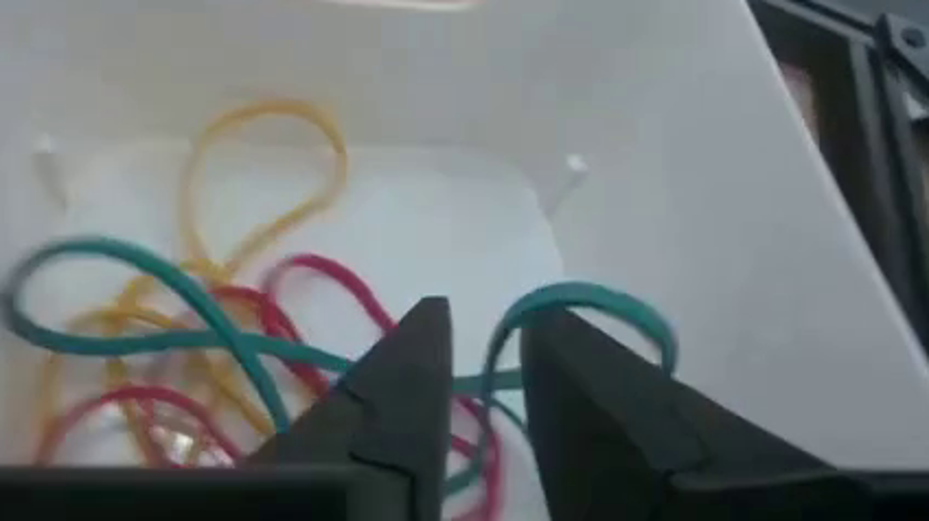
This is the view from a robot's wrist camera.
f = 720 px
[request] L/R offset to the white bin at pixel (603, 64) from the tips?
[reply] That's 3.4 cm to the right.
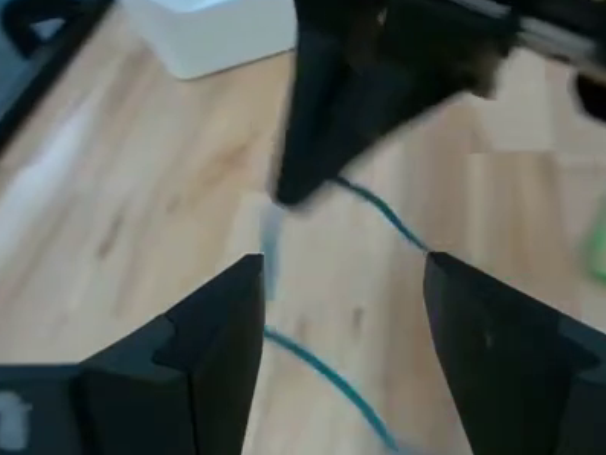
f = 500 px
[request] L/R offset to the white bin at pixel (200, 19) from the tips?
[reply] That's 8.6 cm to the left.
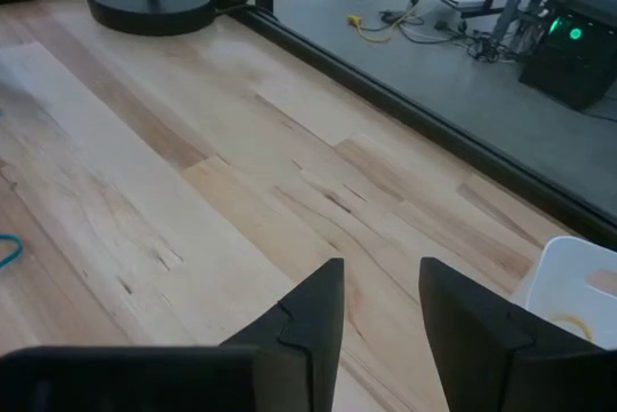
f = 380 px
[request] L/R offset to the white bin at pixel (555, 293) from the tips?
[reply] That's 12.7 cm to the right.
